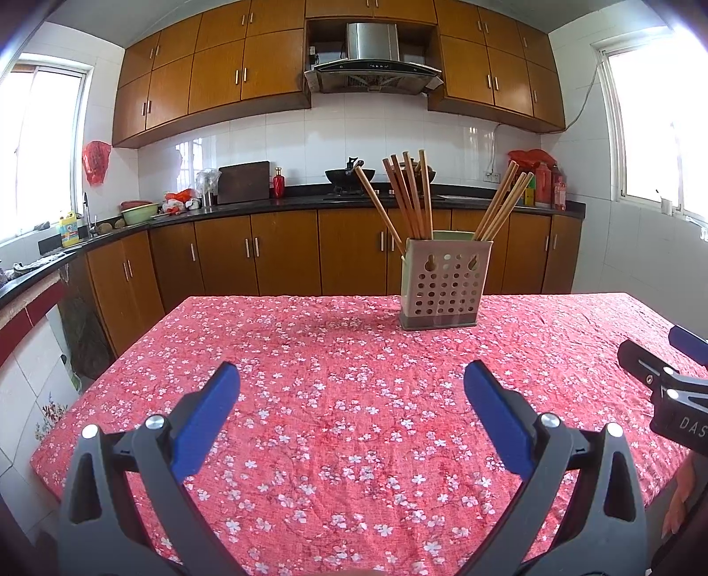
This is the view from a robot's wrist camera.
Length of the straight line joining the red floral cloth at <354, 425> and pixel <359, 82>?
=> ~1.92 m
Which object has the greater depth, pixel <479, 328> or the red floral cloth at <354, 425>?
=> pixel <479, 328>
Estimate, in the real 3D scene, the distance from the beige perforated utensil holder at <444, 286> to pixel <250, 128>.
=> ~1.98 m
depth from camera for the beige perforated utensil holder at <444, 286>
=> ~0.38 m
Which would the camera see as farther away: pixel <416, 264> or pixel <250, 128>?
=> pixel <250, 128>
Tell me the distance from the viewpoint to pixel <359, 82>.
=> ~1.43 m
